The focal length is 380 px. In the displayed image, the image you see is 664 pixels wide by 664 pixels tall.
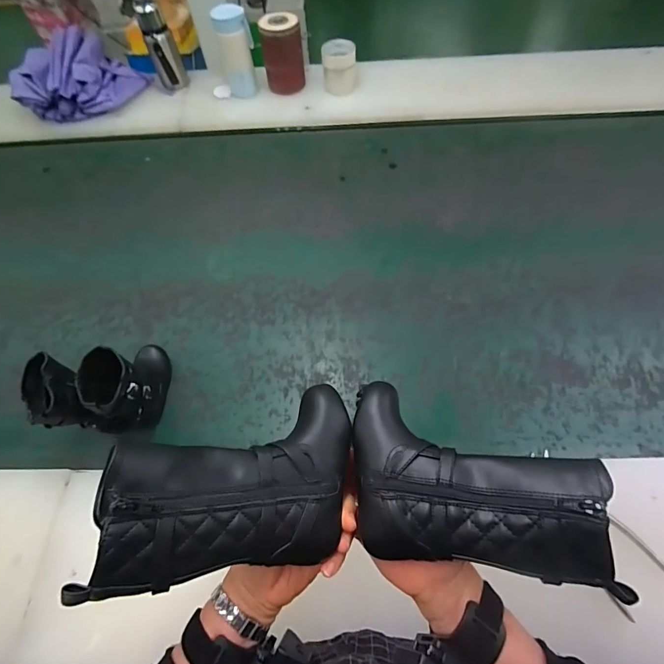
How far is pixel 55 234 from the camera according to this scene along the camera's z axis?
82.8 centimetres

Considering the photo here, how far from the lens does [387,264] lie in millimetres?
787

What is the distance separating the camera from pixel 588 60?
1113 mm

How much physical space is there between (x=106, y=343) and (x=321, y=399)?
582 mm

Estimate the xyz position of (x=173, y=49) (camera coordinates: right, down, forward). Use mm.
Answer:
(-414, -741, 996)

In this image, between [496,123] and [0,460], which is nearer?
[0,460]

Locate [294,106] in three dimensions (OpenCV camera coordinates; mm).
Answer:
(-99, -599, 1013)

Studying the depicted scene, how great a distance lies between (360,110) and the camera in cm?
102.0

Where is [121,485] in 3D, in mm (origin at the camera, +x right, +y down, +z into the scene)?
(-131, 95, 240)

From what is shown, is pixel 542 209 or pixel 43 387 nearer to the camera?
pixel 43 387

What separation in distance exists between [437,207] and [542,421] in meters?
0.507

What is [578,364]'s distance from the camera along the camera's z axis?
668 mm

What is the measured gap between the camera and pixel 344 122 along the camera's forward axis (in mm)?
1004

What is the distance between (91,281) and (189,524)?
71.1 centimetres

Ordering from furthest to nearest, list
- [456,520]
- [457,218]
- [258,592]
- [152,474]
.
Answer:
[457,218]
[258,592]
[456,520]
[152,474]

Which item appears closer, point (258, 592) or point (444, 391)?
point (258, 592)

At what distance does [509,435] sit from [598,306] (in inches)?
13.28

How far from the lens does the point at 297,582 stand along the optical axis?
33.1 cm

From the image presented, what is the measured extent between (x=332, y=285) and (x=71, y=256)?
56.5 centimetres

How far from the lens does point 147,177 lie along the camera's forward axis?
38.43 inches

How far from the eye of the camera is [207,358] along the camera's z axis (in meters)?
0.706

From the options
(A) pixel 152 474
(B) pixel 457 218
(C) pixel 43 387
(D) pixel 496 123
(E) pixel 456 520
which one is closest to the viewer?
(A) pixel 152 474

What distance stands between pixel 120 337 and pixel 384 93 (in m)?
0.922
